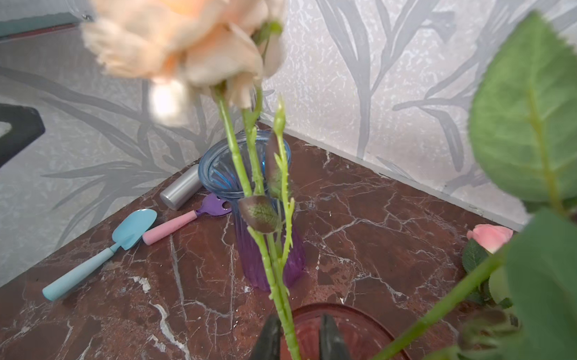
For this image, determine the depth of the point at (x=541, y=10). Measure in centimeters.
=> From the lens, the point at (x=541, y=10) is about 28.8 cm away.
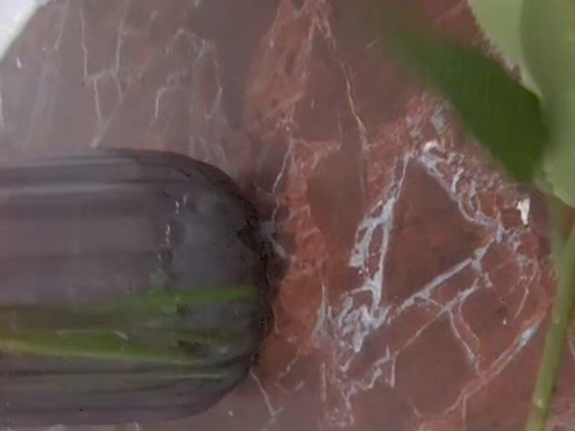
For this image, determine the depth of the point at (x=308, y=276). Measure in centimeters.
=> From the lens, the point at (x=308, y=276) is about 23.3 cm away.
